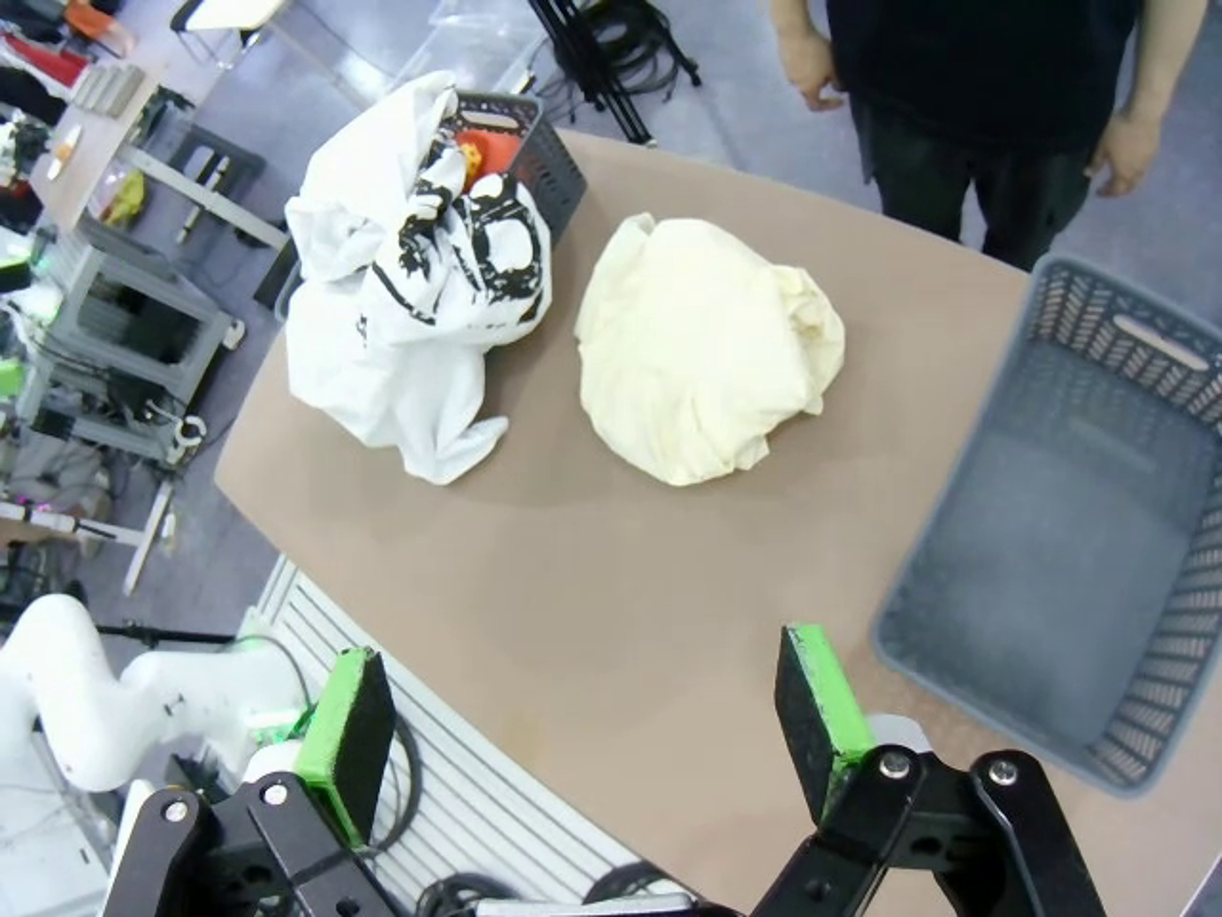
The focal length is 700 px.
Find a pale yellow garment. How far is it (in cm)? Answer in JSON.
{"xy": [707, 342], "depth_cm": 54.2}
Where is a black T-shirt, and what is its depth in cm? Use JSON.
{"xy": [1016, 75], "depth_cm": 50.0}
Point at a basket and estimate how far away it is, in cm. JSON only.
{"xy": [545, 167], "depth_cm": 63.1}
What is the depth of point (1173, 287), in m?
1.15
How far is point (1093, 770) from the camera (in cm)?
32.6
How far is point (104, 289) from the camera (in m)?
2.17
